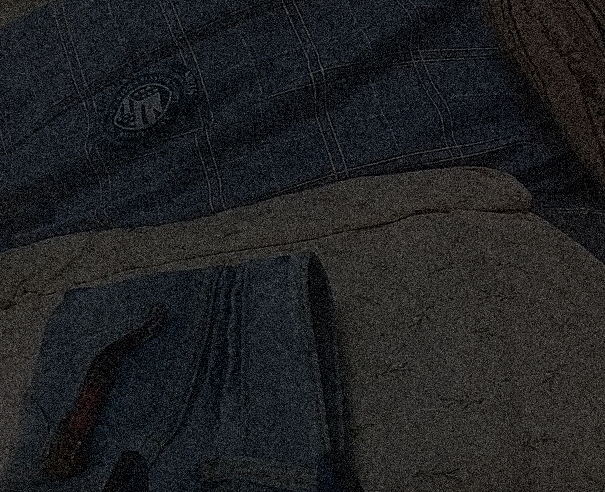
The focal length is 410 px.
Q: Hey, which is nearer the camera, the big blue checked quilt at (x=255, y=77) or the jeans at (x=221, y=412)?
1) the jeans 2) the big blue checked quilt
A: 1) the jeans
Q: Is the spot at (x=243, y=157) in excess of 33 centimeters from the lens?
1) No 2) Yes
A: 2) Yes
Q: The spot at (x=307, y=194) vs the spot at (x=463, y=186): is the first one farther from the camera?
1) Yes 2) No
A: 1) Yes
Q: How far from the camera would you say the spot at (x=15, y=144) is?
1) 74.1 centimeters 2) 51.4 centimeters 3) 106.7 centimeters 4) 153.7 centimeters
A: 2) 51.4 centimeters
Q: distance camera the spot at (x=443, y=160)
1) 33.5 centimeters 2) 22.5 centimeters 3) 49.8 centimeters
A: 3) 49.8 centimeters
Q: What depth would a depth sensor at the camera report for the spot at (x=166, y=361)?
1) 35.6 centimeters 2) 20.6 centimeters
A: 2) 20.6 centimeters
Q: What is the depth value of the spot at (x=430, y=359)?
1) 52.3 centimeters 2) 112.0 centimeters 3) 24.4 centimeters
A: 3) 24.4 centimeters
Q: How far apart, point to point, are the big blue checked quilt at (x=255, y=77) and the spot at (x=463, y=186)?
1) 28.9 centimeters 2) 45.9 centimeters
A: 1) 28.9 centimeters
